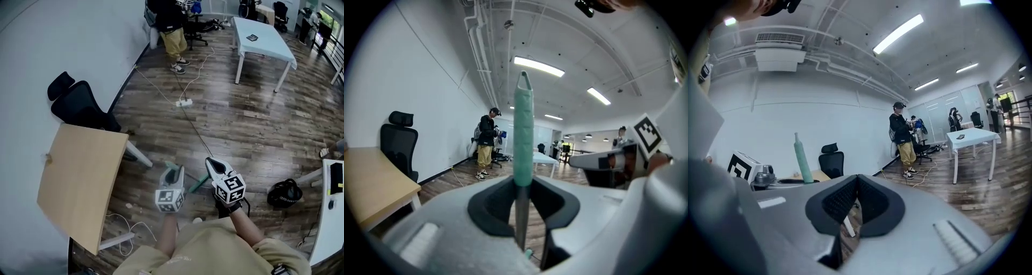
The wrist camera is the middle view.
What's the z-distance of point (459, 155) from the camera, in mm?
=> 2109 millimetres
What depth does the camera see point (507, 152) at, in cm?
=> 503.3 centimetres
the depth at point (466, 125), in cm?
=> 233.3 centimetres
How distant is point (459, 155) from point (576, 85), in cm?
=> 491.1 centimetres
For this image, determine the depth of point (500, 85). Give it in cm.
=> 327.4 centimetres
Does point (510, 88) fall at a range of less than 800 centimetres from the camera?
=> Yes
